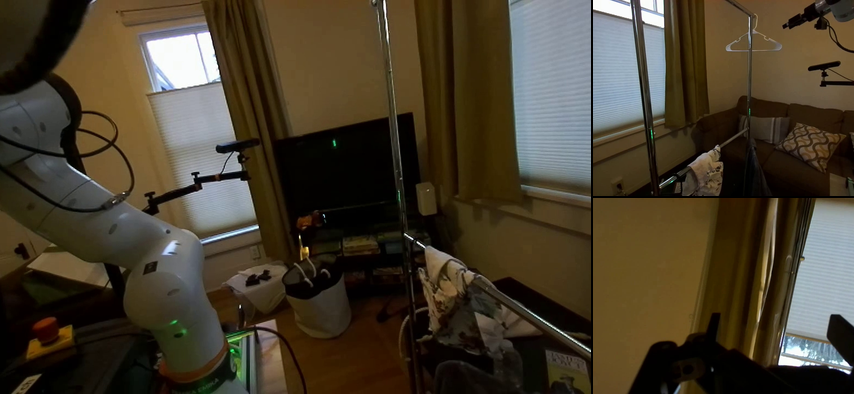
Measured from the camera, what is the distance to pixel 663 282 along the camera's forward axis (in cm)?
138.9

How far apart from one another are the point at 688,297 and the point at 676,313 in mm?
139

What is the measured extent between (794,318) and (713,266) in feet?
1.871

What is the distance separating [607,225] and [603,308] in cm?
58.4

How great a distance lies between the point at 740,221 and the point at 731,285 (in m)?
0.367

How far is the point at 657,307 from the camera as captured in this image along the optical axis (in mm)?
1390

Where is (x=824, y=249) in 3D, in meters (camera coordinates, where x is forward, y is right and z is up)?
(1.132, 0.594, 0.273)

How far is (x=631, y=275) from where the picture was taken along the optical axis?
1.426 m

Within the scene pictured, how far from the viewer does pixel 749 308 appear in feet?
3.412

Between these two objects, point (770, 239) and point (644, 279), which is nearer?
point (770, 239)

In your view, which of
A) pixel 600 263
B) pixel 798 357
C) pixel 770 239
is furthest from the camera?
pixel 600 263

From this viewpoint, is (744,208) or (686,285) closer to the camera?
(744,208)

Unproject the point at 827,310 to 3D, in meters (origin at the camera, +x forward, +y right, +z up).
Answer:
(1.123, 0.603, -0.088)

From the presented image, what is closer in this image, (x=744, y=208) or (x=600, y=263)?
(x=744, y=208)

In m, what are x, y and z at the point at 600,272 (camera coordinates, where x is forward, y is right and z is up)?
(1.456, -0.858, 0.166)

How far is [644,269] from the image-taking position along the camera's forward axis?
141.4 centimetres

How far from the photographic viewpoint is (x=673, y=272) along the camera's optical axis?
1.379m

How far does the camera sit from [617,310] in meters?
1.429

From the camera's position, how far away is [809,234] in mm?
1146

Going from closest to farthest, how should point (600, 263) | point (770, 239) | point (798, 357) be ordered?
point (770, 239) < point (798, 357) < point (600, 263)

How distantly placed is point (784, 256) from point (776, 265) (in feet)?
0.206

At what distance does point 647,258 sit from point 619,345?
2.037 ft

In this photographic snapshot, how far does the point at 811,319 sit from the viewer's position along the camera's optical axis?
1136 mm
